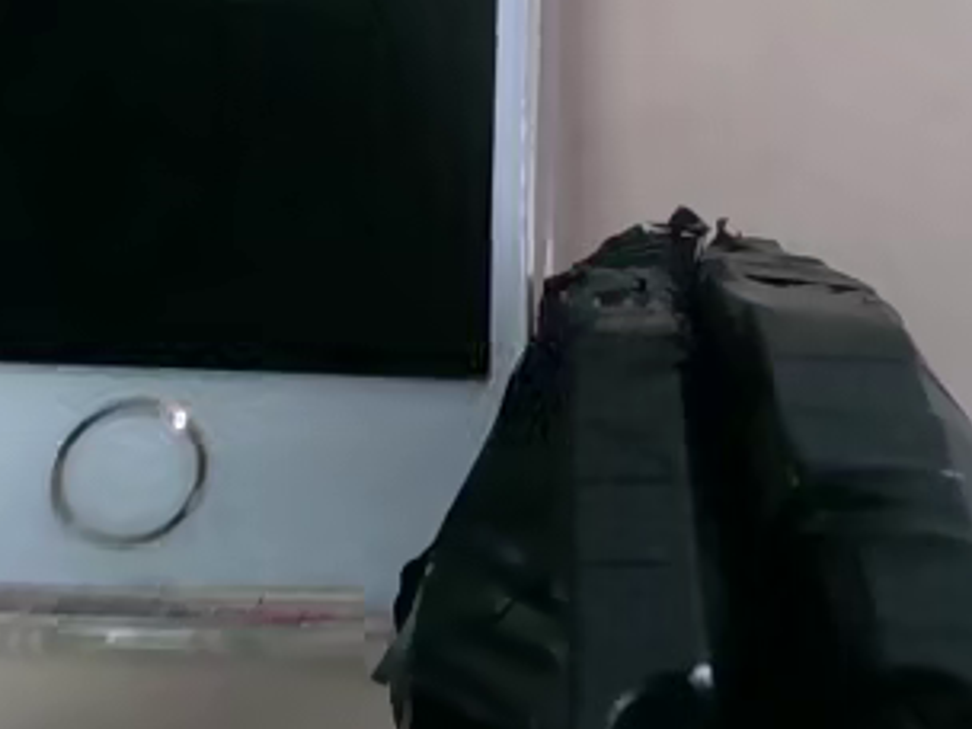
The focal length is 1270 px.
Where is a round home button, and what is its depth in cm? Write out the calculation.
Location: (132, 462)
Opposite edges: (52, 471), (206, 471)
Apparent size = 206 - 52 = 154 px
Real size ≈ 1.1 cm
Distance from the camera = focal length * real size / apparent size = 1270 * 1.1 / 154 = 9.1 cm
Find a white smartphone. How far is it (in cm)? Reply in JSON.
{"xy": [145, 302], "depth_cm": 10.0}
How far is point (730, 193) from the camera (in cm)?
12.2
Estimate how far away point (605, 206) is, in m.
0.120
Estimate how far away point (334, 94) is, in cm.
11.0
